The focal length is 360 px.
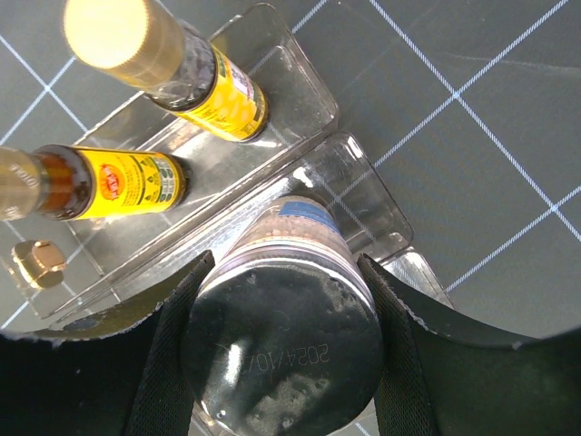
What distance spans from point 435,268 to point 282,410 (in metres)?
0.20

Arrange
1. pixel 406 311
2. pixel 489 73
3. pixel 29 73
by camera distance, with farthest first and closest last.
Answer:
pixel 29 73
pixel 489 73
pixel 406 311

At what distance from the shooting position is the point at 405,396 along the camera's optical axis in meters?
0.08

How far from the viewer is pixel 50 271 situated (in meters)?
0.25

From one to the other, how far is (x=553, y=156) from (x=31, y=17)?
0.39 m

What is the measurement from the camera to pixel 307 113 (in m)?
0.25

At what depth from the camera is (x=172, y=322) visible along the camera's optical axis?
8.9 cm

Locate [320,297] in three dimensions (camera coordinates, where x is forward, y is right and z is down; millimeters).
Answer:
(93, 8, 21)

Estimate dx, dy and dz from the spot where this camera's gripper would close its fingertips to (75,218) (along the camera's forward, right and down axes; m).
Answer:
(0.021, -0.102, -0.018)

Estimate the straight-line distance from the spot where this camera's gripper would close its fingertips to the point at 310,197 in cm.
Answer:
11.8

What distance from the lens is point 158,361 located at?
8.0 cm

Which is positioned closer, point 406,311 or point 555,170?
point 406,311

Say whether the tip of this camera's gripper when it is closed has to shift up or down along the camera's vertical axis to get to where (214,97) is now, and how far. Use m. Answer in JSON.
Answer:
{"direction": "up", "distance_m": 0.073}

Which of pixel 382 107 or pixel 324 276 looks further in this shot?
pixel 382 107

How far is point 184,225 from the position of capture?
0.904 feet

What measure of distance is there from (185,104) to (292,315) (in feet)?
0.35

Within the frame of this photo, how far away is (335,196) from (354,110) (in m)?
0.06

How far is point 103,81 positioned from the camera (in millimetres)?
267

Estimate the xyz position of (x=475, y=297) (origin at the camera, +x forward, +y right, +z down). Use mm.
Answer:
(260, 135, 59)

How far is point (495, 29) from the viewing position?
23.3 centimetres

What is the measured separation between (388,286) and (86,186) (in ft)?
0.47

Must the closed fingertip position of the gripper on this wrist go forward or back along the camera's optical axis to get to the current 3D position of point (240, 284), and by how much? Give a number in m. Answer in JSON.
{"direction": "back", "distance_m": 0.056}

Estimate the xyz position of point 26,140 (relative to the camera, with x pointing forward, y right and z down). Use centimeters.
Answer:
(28.1, -21.2, -6.2)

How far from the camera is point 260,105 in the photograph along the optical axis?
228 millimetres

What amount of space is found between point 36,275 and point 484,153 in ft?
1.06

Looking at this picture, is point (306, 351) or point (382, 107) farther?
point (382, 107)

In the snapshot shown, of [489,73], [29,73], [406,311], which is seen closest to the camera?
[406,311]
